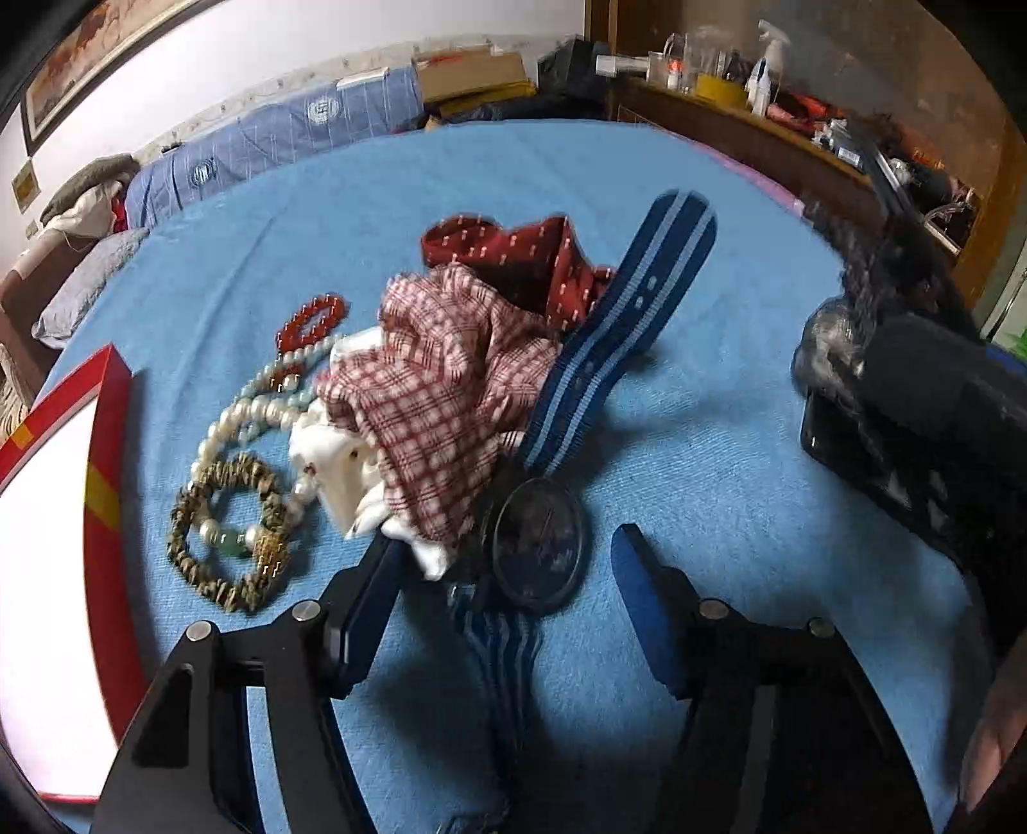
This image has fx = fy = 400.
is the red patterned cloth at (x=447, y=395) thinner than 7 cm across
Answer:
Yes
The blue bedspread at (x=693, y=455) or the red patterned cloth at (x=447, y=395): which one is nearer the camera? Use a full sentence.
Answer:
Between the blue bedspread at (x=693, y=455) and the red patterned cloth at (x=447, y=395), the lens is nearest to the red patterned cloth.
Give me the direct distance from the red patterned cloth at (x=447, y=395) to the blue bedspread at (x=693, y=455). Measure in cm. No need to be exact. Use a full sentence.
Answer:
The distance separating the red patterned cloth at (x=447, y=395) and the blue bedspread at (x=693, y=455) is roughly 10 cm.
